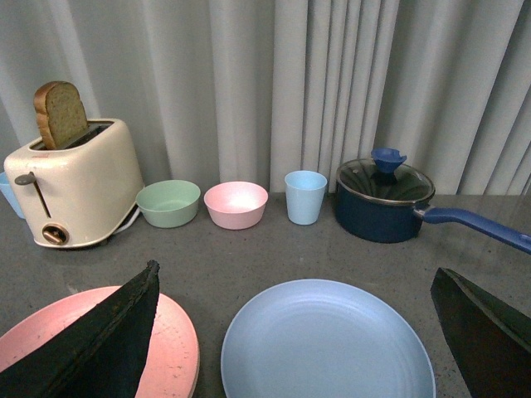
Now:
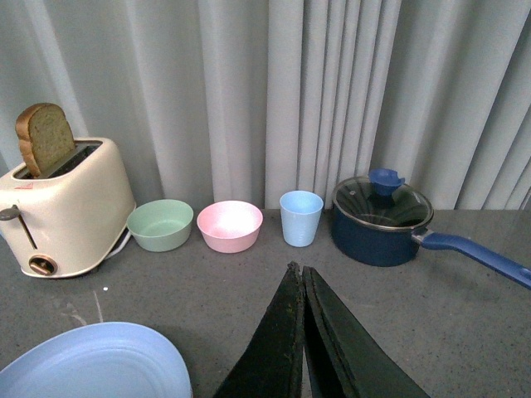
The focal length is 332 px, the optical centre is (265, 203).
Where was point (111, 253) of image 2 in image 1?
[120, 228]
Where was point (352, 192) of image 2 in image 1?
[355, 171]
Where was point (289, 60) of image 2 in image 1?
[295, 41]
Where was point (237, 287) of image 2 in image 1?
[243, 259]
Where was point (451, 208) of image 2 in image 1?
[454, 193]
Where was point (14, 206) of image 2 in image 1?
[31, 172]
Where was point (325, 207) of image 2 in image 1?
[329, 189]
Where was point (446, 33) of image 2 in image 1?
[446, 16]
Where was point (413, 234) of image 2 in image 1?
[415, 208]
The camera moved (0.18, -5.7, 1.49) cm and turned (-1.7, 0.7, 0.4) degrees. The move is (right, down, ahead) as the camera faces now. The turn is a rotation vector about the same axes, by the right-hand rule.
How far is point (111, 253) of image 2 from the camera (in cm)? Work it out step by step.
Same point in image 1: (120, 228)
Lens distortion: small
Corrected for the turn = (120, 228) rotated by (1.7, -0.7, -0.4) degrees = (116, 219)
Disparity in y = 219 - 253 = -34 px
Pixels from centre = 219 - 203 = 16 px
Depth = (focal length * move down - pixels from centre * move ahead) / disparity = (332 * (-5.7) - 16 * 1.49) / (-34) = (-1892.4 - 23.84) / (-34) = -1916.24 / (-34) = 56.4 cm
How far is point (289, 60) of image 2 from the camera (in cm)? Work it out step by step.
Same point in image 1: (295, 41)
Lens distortion: small
Corrected for the turn = (295, 41) rotated by (1.7, -0.7, -0.4) degrees = (290, 29)
Disparity in y = 29 - 60 = -31 px
Pixels from centre = 29 - 203 = -174 px
Depth = (focal length * move down - pixels from centre * move ahead) / disparity = (332 * (-5.7) - (-174) * 1.49) / (-31) = (-1892.4 - (-259.26)) / (-31) = -1633.14 / (-31) = 52.7 cm
